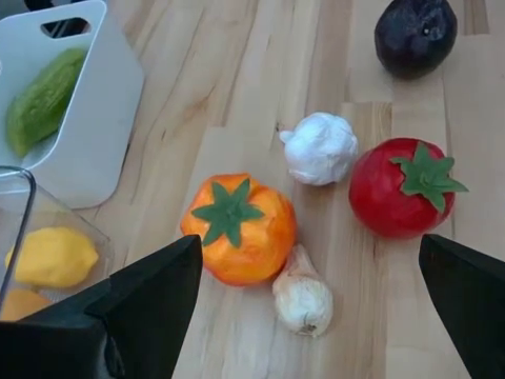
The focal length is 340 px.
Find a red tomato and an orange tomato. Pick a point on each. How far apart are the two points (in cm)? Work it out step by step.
Red tomato: at (403, 186), depth ≈ 20.0 cm
Orange tomato: at (238, 227), depth ≈ 21.6 cm
Offset in the image plane ≈ 10.2 cm
Depth offset = 21.6 - 20.0 = 1.6 cm
Distance = √(offset in the image plane² + depth offset²) = √(10.2² + 1.6²) = 10.3 cm
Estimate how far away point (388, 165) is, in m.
0.209
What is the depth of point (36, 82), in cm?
34.9
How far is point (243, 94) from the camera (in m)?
0.348
